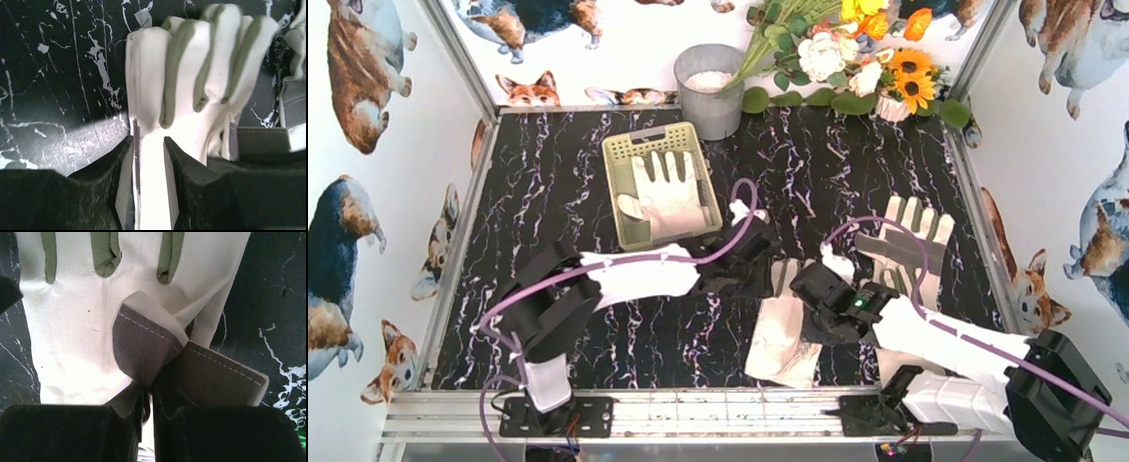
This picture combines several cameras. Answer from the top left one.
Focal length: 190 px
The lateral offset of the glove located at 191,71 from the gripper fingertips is 3.2 centimeters to the right.
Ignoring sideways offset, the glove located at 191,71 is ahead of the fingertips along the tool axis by 3.4 centimeters.
